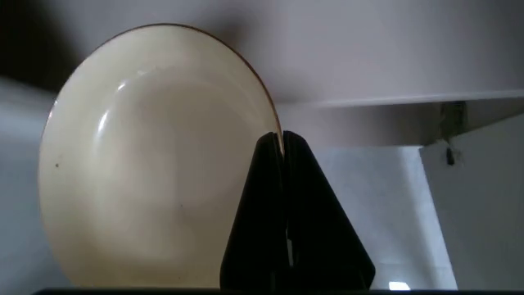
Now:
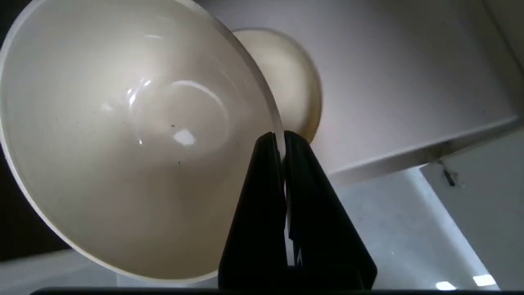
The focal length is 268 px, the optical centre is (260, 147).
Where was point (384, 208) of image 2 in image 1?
[369, 177]
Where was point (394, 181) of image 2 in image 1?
[386, 155]
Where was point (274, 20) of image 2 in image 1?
out of view
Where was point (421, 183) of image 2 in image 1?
[410, 163]
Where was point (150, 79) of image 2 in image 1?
out of view
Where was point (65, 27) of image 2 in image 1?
out of view
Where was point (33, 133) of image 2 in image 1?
out of view
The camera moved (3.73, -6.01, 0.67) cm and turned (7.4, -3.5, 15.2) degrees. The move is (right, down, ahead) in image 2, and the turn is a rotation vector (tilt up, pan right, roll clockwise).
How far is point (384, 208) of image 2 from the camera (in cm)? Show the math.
In image 1: (369, 177)
Lens distortion: small
Without the rotation = (369, 177) rotated by (-7.4, 3.5, -15.2) degrees = (399, 180)
Shift in y = 180 - 208 = -28 px
Pixels from centre = 180 - 147 = 33 px
Depth = (focal length × move down - pixels from centre × move ahead) / shift = (268 × (-6.01) - 33 × 0.67) / (-28) = (-1610.68 - 22.11) / (-28) = -1632.79 / (-28) = 58.3 cm
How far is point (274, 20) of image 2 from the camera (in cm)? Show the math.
In image 1: out of view, so can't triangulate
Estimated depth ≈ 23.6 cm
